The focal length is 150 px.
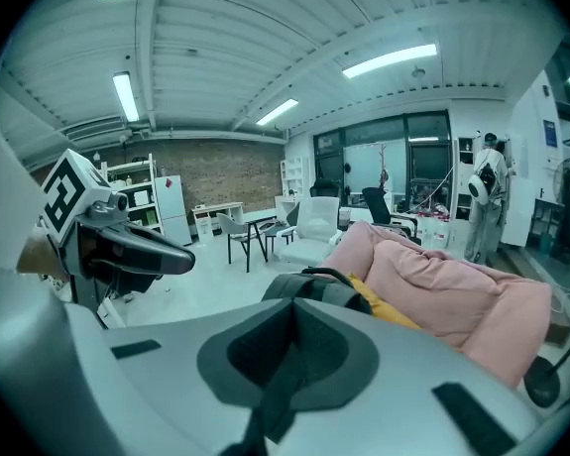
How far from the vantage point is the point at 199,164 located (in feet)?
11.326

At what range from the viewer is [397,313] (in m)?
0.289

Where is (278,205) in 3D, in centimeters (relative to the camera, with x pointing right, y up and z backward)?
(-23.3, 74.2, -493.5)

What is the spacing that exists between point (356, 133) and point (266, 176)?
3019 mm

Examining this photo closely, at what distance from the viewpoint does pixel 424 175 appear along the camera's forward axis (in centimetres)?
237.0

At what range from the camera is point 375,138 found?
3.027 m

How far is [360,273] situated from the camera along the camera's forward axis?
1.560 feet

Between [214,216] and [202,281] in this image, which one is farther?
[214,216]

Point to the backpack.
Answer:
(315, 288)

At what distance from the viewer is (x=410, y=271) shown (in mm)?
320

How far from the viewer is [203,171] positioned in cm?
354.9

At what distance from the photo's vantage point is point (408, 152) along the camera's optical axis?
97.60 inches

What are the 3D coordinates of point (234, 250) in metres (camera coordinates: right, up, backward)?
(-0.945, -0.417, -2.721)

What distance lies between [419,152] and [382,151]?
45.03 inches

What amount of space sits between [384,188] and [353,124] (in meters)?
2.188

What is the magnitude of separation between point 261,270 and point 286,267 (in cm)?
35.4

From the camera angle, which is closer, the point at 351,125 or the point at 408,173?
the point at 408,173

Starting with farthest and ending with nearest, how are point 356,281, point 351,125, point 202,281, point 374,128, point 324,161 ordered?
point 324,161 → point 351,125 → point 374,128 → point 202,281 → point 356,281
